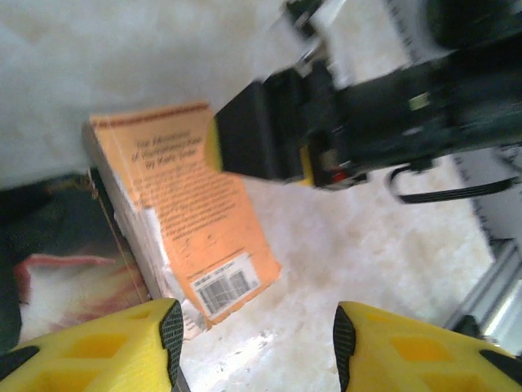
Centering the tool tip on the book near x=189, y=224 calls for a sideways translation of 0.05 metres left.
